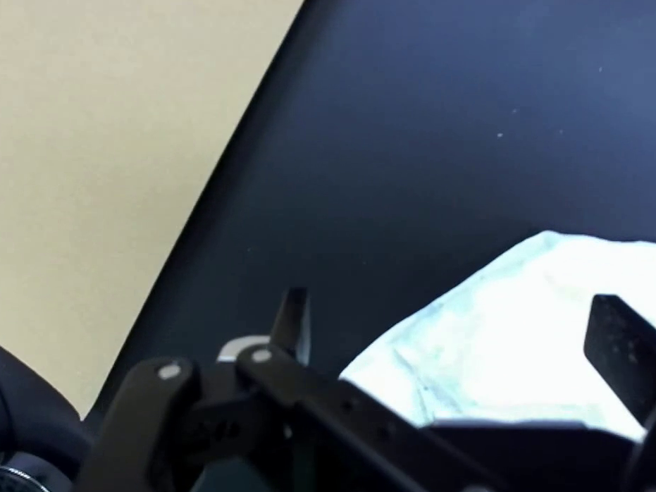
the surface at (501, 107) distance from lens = 247 mm
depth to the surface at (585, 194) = 248 mm
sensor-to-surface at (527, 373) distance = 268 mm
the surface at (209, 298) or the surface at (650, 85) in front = the surface at (650, 85)
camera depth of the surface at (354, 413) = 88 mm
